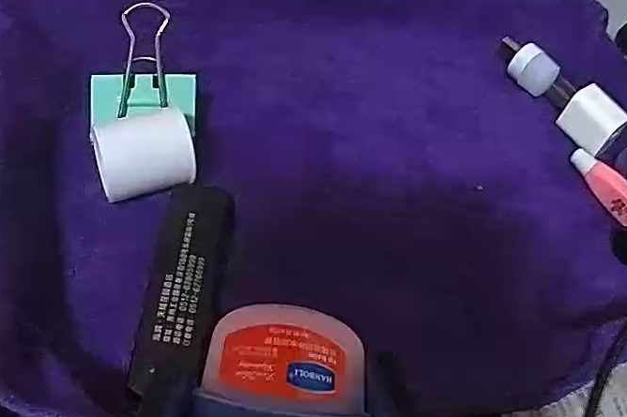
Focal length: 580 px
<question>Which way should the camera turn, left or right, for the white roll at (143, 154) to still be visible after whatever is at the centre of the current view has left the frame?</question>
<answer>left</answer>
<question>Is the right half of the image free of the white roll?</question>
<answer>yes</answer>
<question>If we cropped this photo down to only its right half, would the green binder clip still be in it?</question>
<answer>no</answer>
